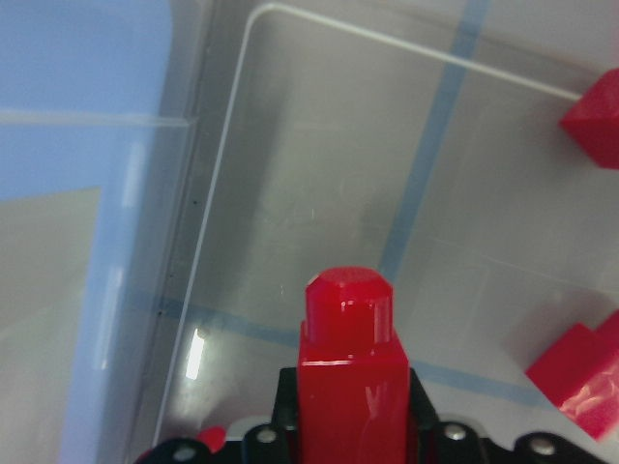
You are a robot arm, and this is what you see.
From where the picture was taken, the surface at (551, 295) is about 9 inches away.
The camera is separated from the surface at (465, 249) by 9 inches.
The surface at (27, 278) has a depth from the camera of 5 inches.
The surface at (43, 365) is at a depth of 6 inches.
In this image, the depth of the surface at (423, 31) is roughly 8 inches.
Depth comparison of the surface at (352, 317) and the surface at (104, 327): the farther is the surface at (104, 327).
The segment joining the surface at (465, 249) and the surface at (104, 327) has a length of 7 inches.
